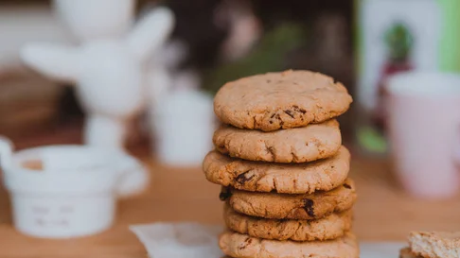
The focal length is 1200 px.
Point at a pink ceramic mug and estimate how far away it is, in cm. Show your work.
Location: (436, 130)
Edges: (432, 73), (442, 197)
Size in pixels = √((442 − 432)² + (197 − 73)²) = 124 px
Physical size ≈ 8.8 cm
Depth = focal length × physical size ÷ size in pixels = 1200 × 8.8 ÷ 124 = 85.2 cm
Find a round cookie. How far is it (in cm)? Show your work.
Location: (277, 173)
Edges: (203, 171), (347, 173)
Size in pixels = √((347 − 203)² + (173 − 171)²) = 144 px
Physical size ≈ 7.6 cm
Depth = focal length × physical size ÷ size in pixels = 1200 × 7.6 ÷ 144 = 63.3 cm
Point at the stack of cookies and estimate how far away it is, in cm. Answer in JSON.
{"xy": [283, 184], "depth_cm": 62.2}
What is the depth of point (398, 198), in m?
0.847
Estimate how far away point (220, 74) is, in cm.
99.7
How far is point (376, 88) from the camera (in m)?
0.920
